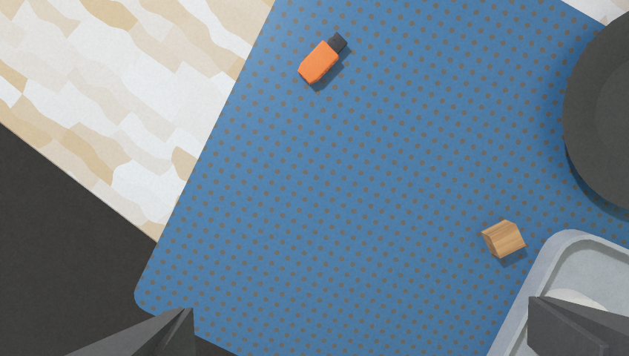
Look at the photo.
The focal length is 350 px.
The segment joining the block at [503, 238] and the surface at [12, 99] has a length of 15.8 in.
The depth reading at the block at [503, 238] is 10.8 in.
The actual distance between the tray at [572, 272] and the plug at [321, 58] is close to 10.6 in.
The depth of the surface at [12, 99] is 10.9 in.
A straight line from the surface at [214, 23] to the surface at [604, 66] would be 11.8 in long.
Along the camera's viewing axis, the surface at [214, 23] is 10.7 in out.
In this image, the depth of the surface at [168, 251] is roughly 11.4 in.
